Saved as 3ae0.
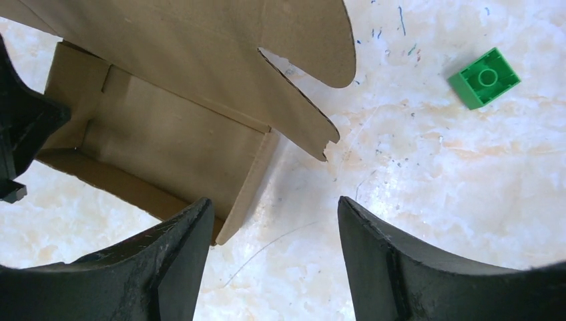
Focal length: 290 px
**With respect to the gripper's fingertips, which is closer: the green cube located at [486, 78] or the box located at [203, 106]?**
The box.

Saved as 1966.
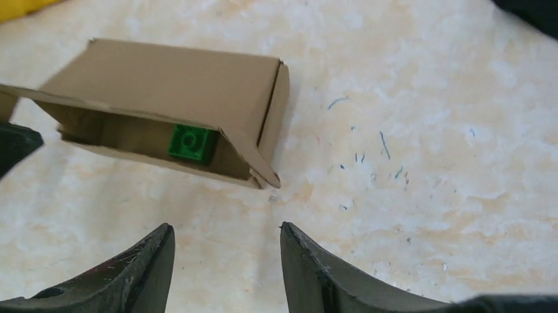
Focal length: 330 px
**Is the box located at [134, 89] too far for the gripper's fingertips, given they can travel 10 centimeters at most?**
Yes.

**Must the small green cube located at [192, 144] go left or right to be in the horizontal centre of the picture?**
Right.

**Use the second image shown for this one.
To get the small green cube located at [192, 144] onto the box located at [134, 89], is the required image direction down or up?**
Up.

